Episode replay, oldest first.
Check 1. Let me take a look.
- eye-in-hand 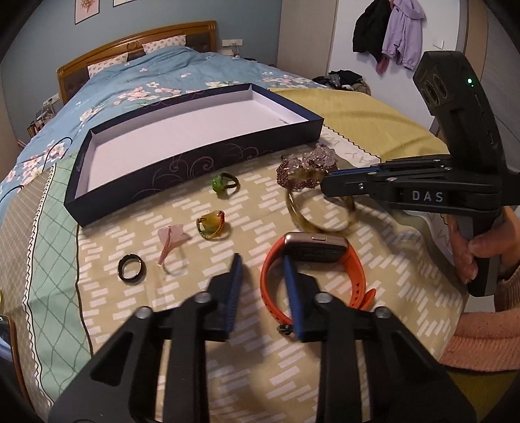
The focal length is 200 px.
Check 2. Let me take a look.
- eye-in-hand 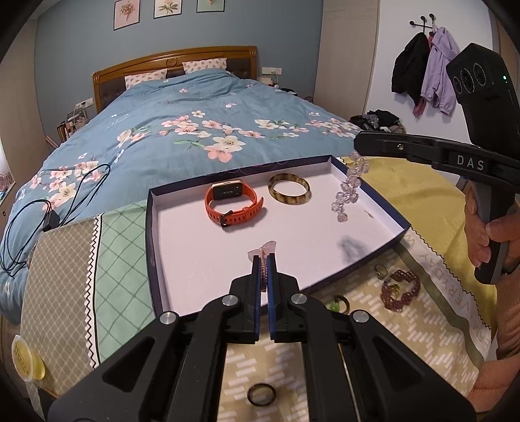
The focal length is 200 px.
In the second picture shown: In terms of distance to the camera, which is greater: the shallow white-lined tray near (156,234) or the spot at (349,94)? spot at (349,94)
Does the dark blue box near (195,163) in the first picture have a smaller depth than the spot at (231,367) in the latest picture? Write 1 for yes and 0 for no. 0
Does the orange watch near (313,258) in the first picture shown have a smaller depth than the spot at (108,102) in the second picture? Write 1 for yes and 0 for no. 1
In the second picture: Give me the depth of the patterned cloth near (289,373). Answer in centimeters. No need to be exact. 12
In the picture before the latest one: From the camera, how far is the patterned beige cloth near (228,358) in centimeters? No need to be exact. 9
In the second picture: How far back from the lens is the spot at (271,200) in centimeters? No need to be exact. 27
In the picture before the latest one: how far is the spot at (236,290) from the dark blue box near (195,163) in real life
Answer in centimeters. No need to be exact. 12
